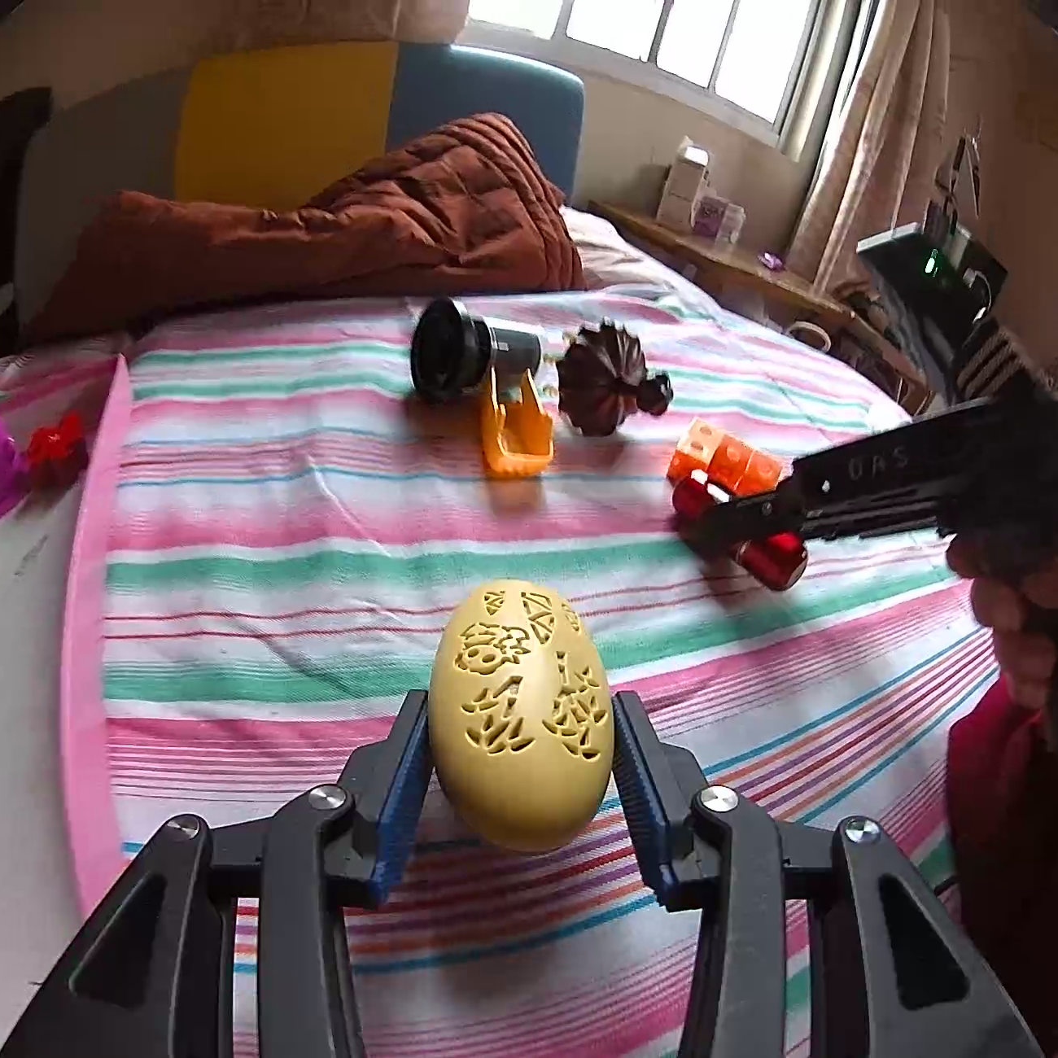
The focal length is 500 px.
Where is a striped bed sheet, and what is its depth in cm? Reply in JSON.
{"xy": [272, 505], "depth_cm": 18.0}
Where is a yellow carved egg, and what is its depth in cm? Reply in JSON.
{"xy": [518, 723], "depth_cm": 9.5}
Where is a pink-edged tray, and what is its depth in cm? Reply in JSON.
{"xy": [93, 521], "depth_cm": 12.7}
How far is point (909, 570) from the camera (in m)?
0.26
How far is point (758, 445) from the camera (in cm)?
31.0
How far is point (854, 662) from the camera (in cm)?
19.0
